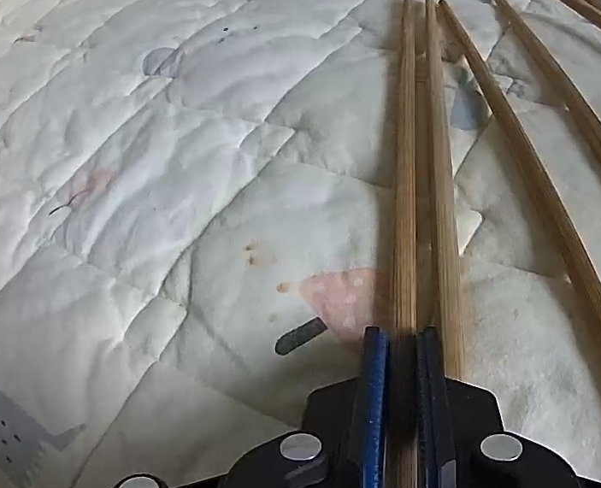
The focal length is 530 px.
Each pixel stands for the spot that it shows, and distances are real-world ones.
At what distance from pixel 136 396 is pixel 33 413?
0.115 ft

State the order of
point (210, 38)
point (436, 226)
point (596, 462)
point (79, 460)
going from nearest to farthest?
point (596, 462) < point (79, 460) < point (436, 226) < point (210, 38)

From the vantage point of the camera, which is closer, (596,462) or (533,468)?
(533,468)

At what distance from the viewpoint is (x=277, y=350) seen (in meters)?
0.14

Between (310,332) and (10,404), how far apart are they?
9.5cm

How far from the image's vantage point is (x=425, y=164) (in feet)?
0.55

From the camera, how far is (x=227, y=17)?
0.26 metres

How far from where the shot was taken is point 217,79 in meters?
0.22

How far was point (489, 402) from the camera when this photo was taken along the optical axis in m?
0.09

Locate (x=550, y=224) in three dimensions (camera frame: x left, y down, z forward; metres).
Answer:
(-0.074, -0.005, 0.145)

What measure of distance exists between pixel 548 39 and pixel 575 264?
0.432 feet

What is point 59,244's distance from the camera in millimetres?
174

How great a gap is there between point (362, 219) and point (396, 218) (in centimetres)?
1.1

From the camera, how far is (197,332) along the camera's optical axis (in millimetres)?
144

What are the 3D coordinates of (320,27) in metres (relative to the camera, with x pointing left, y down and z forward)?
(-0.007, -0.103, 0.238)

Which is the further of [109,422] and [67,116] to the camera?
[67,116]

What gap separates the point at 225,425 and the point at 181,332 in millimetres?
31

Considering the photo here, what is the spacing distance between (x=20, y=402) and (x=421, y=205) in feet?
0.45

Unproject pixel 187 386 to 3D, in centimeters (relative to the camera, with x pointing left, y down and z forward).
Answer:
(3.1, 3.7, 13.4)

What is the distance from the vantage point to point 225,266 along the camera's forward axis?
15.6 centimetres

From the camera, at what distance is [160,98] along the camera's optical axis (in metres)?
0.22

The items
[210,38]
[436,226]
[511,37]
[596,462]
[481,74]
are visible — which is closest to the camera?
[596,462]

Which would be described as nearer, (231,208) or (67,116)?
(231,208)
